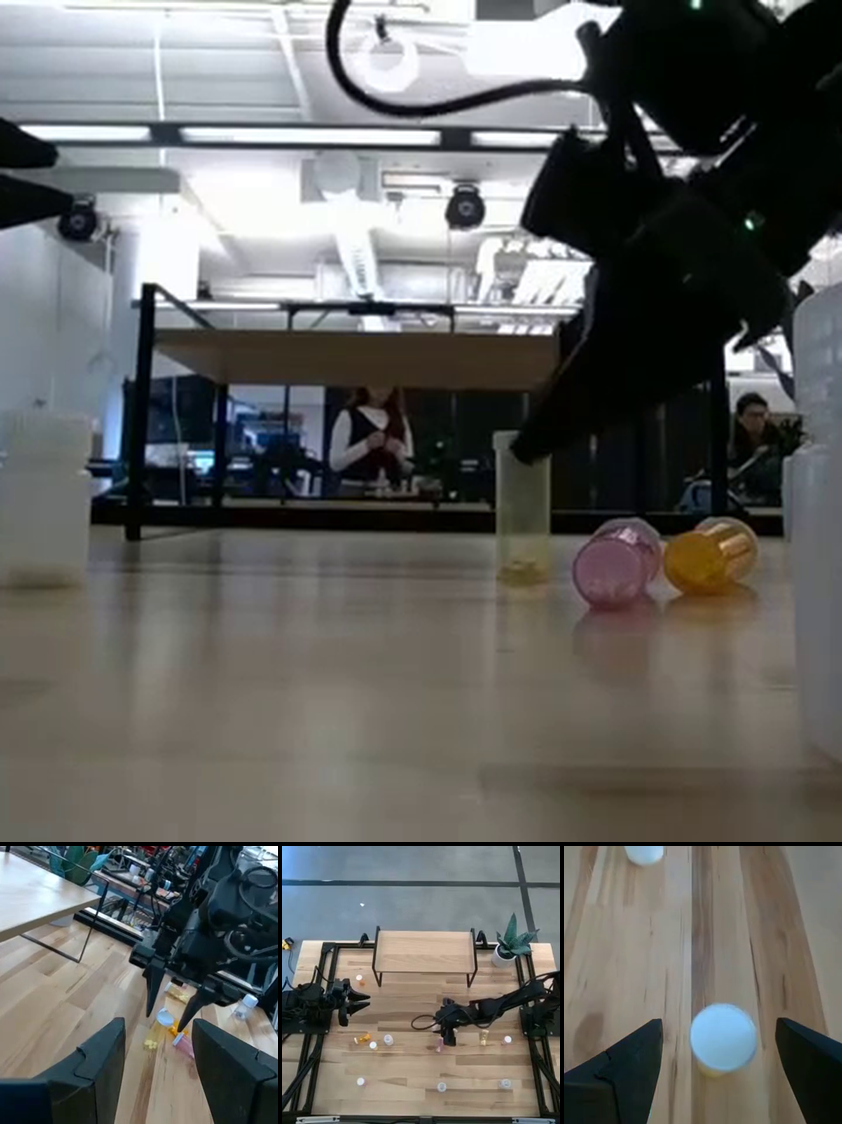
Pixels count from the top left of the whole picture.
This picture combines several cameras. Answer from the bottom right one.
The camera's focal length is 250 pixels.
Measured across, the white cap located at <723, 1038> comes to 27 millimeters.
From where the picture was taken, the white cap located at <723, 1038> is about 97 millimeters away.
